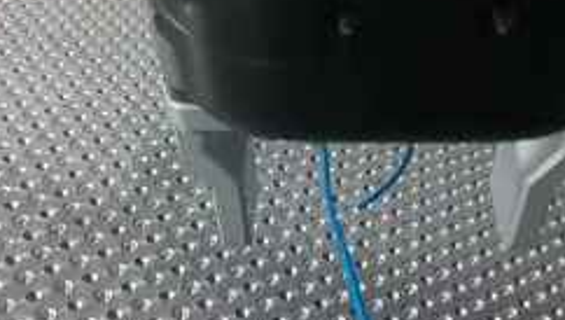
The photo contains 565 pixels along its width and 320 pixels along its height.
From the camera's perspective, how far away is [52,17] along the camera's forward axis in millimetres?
605

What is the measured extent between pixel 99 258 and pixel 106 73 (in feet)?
0.661

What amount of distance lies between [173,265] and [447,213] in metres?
0.191

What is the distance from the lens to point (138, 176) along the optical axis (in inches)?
17.69

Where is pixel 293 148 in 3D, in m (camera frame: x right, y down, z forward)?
(0.008, -0.008, 0.507)

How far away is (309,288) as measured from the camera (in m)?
0.398

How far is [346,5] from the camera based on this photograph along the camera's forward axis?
0.077 m

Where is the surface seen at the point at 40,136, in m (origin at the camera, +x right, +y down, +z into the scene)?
(-0.155, -0.015, 0.467)

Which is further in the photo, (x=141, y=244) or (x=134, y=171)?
(x=134, y=171)

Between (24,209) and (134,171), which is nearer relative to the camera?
(24,209)

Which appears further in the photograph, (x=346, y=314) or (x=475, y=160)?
(x=475, y=160)

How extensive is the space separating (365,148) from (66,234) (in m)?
0.226

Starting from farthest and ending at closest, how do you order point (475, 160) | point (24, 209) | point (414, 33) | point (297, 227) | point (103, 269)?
point (475, 160)
point (297, 227)
point (24, 209)
point (103, 269)
point (414, 33)

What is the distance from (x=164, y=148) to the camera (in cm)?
47.9

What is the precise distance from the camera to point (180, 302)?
370 mm

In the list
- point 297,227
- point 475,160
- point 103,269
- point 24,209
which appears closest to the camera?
point 103,269

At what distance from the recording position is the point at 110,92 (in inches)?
20.65

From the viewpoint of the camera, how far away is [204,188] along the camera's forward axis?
45.2 centimetres

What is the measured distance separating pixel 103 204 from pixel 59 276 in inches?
2.49

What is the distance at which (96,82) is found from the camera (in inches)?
20.94

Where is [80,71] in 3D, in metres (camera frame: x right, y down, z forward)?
(-0.150, -0.066, 0.542)

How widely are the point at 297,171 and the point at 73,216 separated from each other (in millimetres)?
151

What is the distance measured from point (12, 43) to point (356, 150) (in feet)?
0.896
